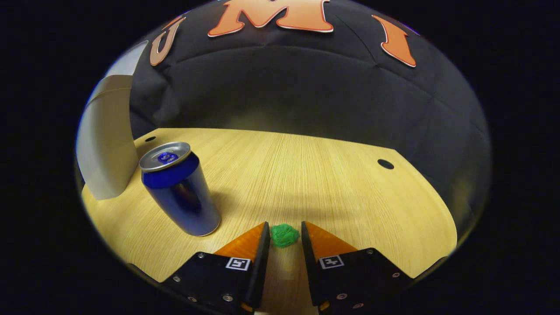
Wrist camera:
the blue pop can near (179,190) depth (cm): 8.5
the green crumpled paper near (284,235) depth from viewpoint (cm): 12.3
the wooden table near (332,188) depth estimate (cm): 22.5
